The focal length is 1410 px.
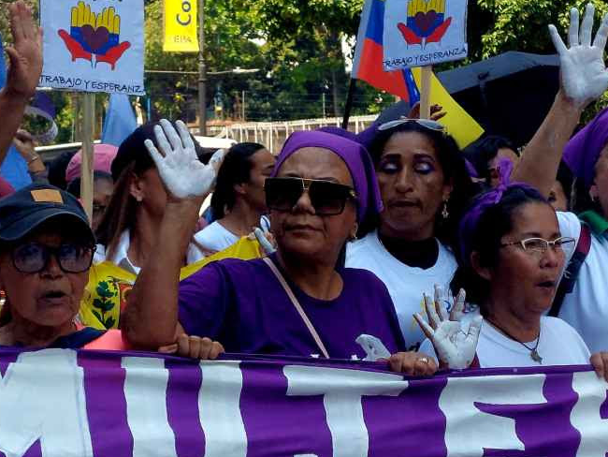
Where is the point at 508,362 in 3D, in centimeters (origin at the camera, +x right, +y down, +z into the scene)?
(58, 38, 397)

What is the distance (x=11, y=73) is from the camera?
496 cm

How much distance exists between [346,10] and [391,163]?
14061mm

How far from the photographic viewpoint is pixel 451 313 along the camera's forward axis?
12.6 feet

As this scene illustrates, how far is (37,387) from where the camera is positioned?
135 inches

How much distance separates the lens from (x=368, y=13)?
7.27 meters

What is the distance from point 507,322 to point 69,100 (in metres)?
45.2

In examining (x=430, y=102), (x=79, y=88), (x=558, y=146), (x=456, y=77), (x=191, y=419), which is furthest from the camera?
(x=456, y=77)

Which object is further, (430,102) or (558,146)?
(430,102)

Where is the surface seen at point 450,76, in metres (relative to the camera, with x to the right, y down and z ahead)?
(0.96, -1.00, 9.33)

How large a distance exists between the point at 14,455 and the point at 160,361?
17.0 inches

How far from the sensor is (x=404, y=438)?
3616 mm

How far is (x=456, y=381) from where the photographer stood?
372 centimetres

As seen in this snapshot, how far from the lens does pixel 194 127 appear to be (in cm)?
4071

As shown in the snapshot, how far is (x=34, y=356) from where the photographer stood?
3.45 m

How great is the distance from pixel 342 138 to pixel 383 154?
51 centimetres

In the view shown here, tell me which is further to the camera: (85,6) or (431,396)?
(85,6)

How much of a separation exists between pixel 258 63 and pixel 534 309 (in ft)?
138

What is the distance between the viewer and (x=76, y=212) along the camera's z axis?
352cm

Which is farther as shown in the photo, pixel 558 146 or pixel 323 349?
pixel 558 146

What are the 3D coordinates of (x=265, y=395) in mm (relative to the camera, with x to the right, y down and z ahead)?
(-99, 425, 3579)

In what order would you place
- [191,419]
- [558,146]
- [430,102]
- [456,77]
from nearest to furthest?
[191,419] → [558,146] → [430,102] → [456,77]

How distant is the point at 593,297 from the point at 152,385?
143cm
